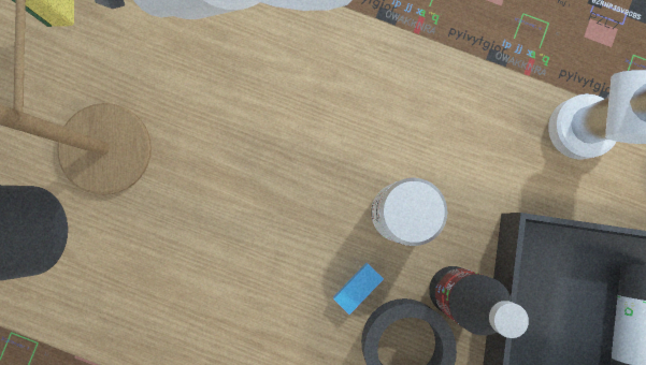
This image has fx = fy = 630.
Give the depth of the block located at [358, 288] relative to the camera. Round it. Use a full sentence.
Seen from the camera, the block located at [358, 288] lies at a depth of 76 cm.

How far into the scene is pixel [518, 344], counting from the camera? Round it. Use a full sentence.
The distance from the camera to pixel [518, 344] comes out to 78 cm.

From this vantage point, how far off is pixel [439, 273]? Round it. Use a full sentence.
Pixel [439, 273] has a depth from the camera of 77 cm.

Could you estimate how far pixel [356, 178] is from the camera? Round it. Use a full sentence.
Judging by eye, pixel [356, 178] is 79 cm from the camera.

